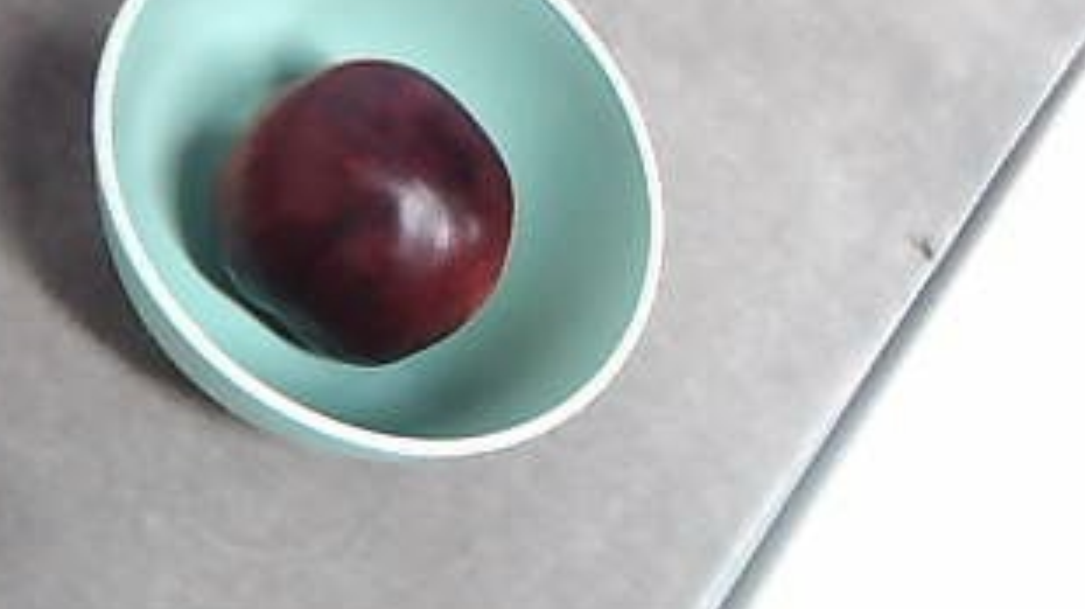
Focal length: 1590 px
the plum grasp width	2 in.
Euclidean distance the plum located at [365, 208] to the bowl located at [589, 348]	2 in.
